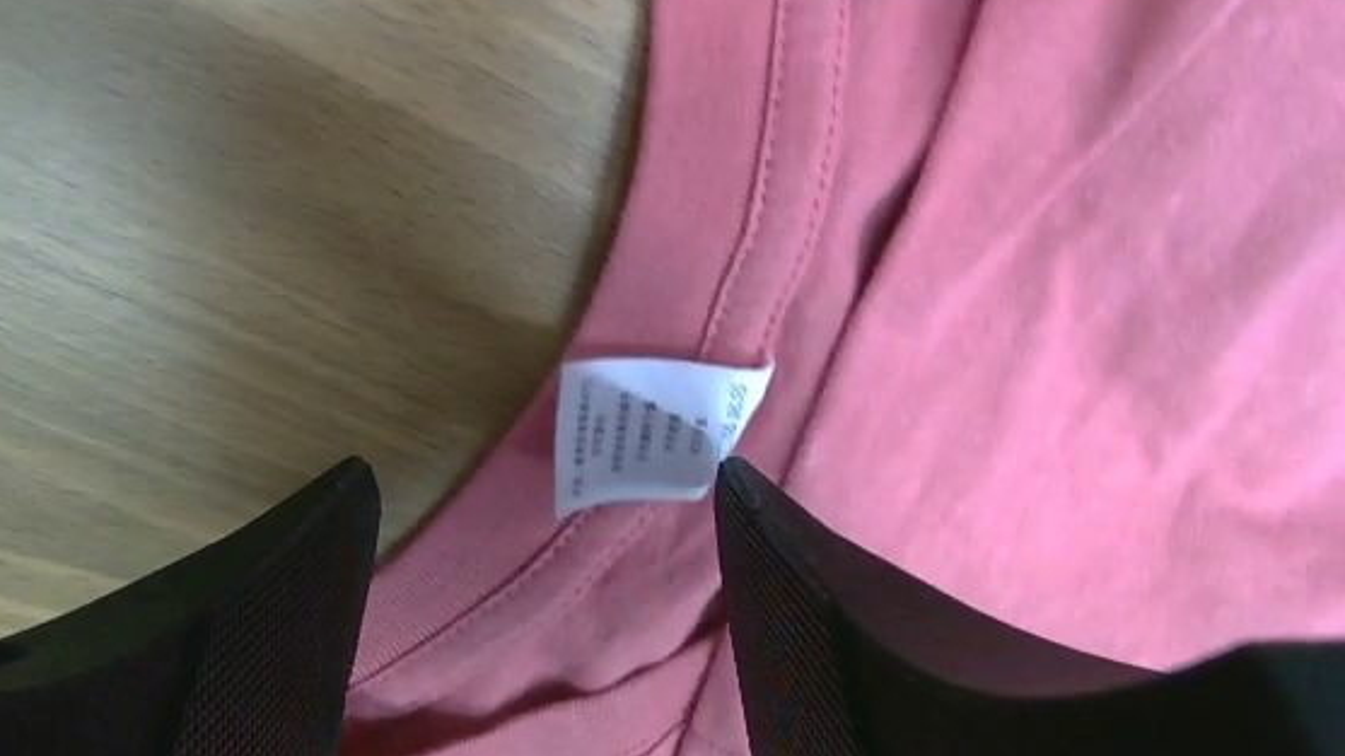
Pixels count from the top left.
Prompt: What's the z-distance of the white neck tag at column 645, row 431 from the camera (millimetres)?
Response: 153 millimetres.

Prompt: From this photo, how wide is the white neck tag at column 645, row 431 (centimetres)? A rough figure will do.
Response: 3 centimetres.

